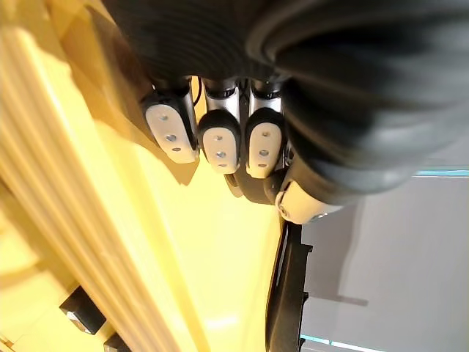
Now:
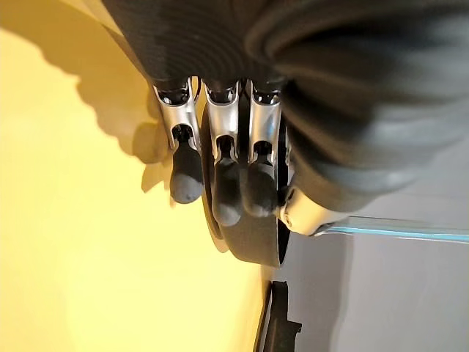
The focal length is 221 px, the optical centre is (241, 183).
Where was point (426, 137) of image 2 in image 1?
on the gripper
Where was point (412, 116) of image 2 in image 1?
on the gripper
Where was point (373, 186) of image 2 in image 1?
on the gripper
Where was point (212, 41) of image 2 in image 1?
on the gripper
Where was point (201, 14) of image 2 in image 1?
on the gripper
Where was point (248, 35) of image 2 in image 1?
on the gripper
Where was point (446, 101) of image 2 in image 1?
on the gripper
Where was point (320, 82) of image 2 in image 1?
on the gripper
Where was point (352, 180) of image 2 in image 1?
on the gripper
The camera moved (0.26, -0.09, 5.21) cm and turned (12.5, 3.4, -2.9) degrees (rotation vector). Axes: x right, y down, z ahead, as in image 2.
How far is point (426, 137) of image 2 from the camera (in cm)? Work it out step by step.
Same point in image 1: it moves with the camera, so can't triangulate
Depth ≈ 5.0 cm
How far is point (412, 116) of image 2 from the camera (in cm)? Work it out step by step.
Same point in image 1: it moves with the camera, so can't triangulate
Depth ≈ 4.5 cm
